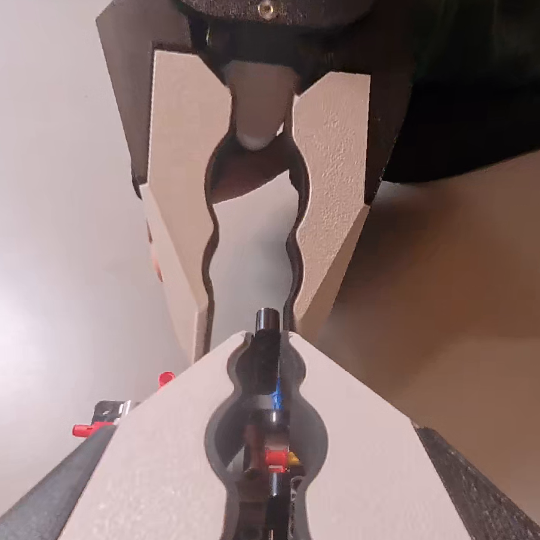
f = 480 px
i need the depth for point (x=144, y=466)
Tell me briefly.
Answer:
The camera is separated from point (x=144, y=466) by 3.1 inches.
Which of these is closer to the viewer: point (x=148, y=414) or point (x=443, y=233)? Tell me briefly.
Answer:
Between point (x=148, y=414) and point (x=443, y=233), the one closer to the camera is point (x=148, y=414).
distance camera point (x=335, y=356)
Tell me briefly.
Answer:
The distance from the camera to point (x=335, y=356) is 8.8 inches.
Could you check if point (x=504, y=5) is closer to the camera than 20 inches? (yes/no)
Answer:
Yes.
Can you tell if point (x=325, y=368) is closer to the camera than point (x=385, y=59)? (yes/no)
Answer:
Yes.
